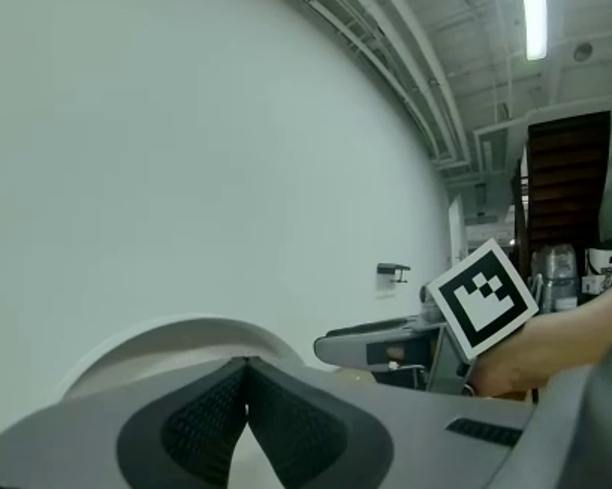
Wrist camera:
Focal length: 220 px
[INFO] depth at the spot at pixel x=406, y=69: 159.7 centimeters.
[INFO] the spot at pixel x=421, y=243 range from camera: 196.6 centimeters.
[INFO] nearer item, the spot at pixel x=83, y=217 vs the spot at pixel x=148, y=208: The spot at pixel x=83, y=217.
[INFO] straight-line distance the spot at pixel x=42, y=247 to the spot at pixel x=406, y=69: 236.6 centimeters.
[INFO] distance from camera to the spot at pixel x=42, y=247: 21.9 centimeters.
